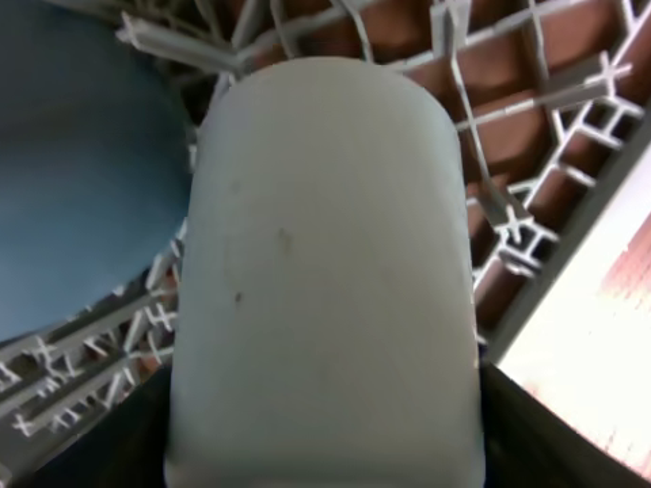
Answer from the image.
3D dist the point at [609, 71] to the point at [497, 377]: 165 mm
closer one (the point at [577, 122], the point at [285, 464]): the point at [285, 464]
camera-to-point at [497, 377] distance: 87 mm
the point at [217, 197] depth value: 85 mm
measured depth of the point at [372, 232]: 76 mm
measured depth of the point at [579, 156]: 205 mm
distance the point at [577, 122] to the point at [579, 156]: 17 mm
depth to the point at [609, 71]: 184 mm
